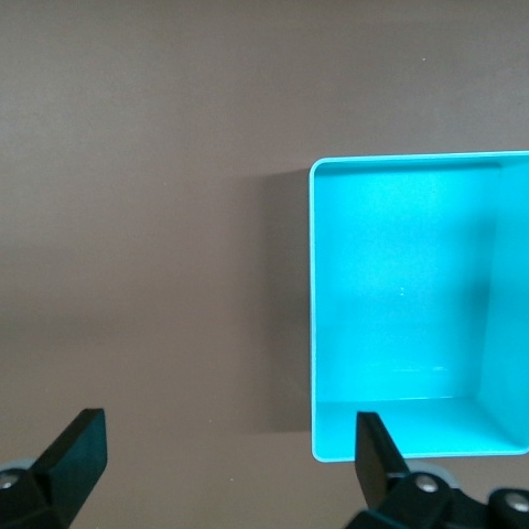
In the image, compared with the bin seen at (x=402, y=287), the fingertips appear lower.
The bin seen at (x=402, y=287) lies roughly 397 mm from the fingertips.
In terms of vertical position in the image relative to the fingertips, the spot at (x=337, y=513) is further down.
